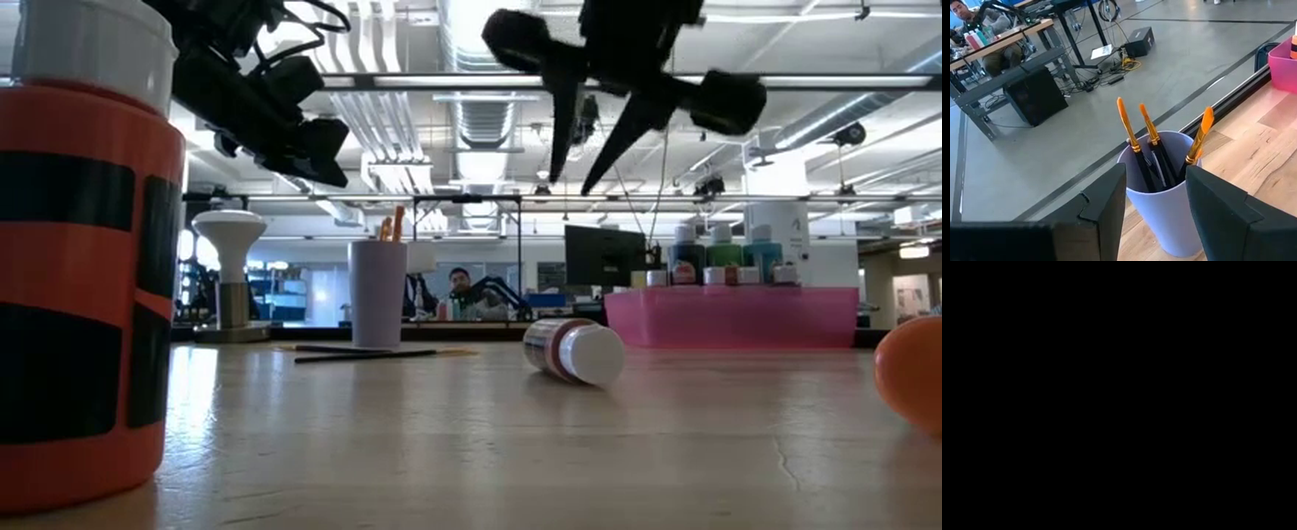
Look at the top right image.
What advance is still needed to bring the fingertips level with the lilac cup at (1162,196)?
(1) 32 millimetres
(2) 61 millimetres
(2)
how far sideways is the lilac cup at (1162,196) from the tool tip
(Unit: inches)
right by 0.4 inches
